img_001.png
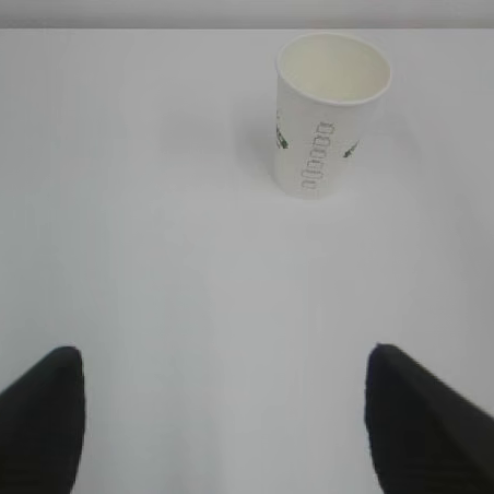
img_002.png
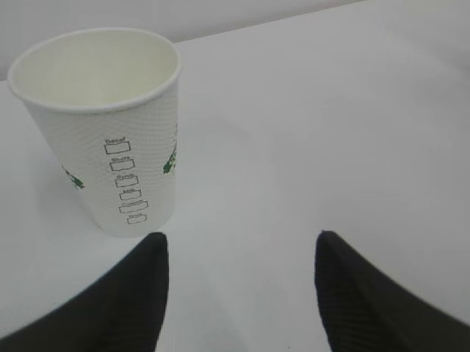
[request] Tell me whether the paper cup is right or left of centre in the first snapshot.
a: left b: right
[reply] b
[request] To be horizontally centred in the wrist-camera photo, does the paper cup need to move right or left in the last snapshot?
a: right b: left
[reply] a
